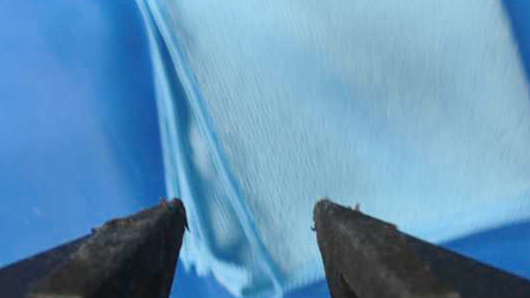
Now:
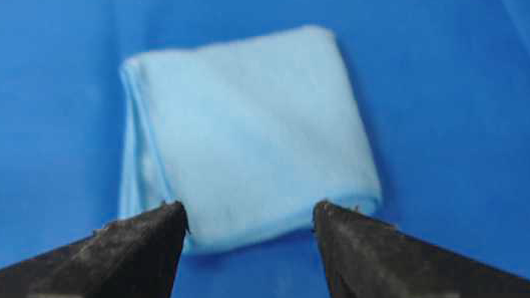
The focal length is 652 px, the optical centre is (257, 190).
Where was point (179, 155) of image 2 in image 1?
[246, 130]
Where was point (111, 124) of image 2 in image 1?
[135, 71]
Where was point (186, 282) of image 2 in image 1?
out of view
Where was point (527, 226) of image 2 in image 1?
out of view
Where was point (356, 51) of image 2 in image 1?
out of view
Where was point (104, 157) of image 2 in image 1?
[135, 126]
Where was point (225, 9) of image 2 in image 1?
out of view
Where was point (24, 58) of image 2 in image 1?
out of view
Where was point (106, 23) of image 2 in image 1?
out of view
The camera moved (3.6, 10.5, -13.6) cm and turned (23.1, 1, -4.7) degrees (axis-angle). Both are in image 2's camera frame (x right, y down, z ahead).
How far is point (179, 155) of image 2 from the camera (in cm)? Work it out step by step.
In image 1: (246, 130)
Lens distortion: small
With the camera's turn undone = (246, 130) rotated by (-23.1, -1, 4.7) degrees = (228, 398)
Shift in y = 398 - 155 = 243 px
Pixels from centre = 398 - 190 = 208 px
Depth = (focal length · move down - pixels from centre · move ahead) / shift = (652 · 10.5 - 208 · (-13.6)) / 243 = (6846 - (-2828.8)) / 243 = 9674.8 / 243 = 39.8 cm
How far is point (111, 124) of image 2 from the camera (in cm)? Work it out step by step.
In image 1: (135, 71)
Lens distortion: small
With the camera's turn undone = (135, 71) rotated by (-23.1, -1, 4.7) degrees = (122, 327)
Shift in y = 327 - 124 = 203 px
Pixels from centre = 327 - 190 = 137 px
Depth = (focal length · move down - pixels from centre · move ahead) / shift = (652 · 10.5 - 137 · (-13.6)) / 203 = (6846 - (-1863.2)) / 203 = 8709.2 / 203 = 42.9 cm
